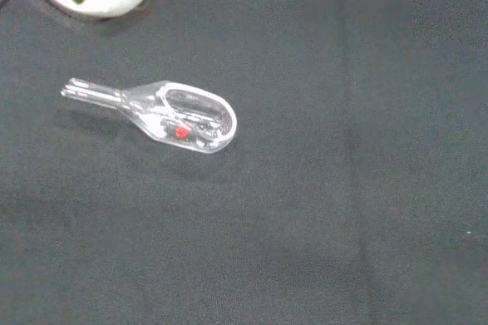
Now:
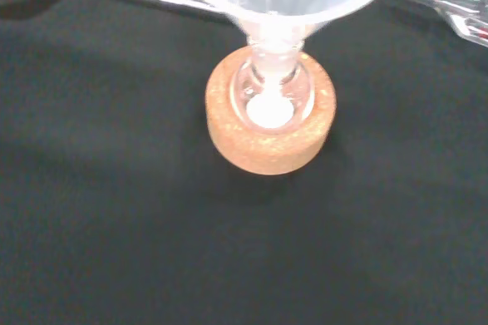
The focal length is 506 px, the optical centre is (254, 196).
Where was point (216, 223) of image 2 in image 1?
out of view
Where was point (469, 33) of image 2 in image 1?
[164, 135]
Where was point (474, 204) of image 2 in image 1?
out of view
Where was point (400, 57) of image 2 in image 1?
[77, 169]
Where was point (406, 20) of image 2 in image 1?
[89, 125]
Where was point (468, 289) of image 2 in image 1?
out of view
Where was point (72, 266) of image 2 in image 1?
out of view
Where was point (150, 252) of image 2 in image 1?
out of view
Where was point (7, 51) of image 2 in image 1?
out of view
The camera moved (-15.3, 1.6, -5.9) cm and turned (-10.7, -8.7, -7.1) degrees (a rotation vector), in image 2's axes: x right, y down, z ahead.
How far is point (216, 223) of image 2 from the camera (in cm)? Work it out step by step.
Same point in image 1: out of view, so can't triangulate
Estimated depth ≈ 30.5 cm
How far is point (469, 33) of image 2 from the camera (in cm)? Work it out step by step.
Same point in image 1: (164, 135)
Lens distortion: small
Corrected for the turn = (164, 135) rotated by (10.7, 8.7, 7.1) degrees = (254, 31)
Shift in x = 254 − 469 = -215 px
Pixels from centre = 254 − 254 = 0 px
Depth = (focal length × move right − pixels from centre × move ahead) ÷ shift = (506 × (-15.3) − 0 × (-5.9)) ÷ (-215) = (-7741.8 − 0) ÷ (-215) = -7741.8 ÷ (-215) = 36.0 cm
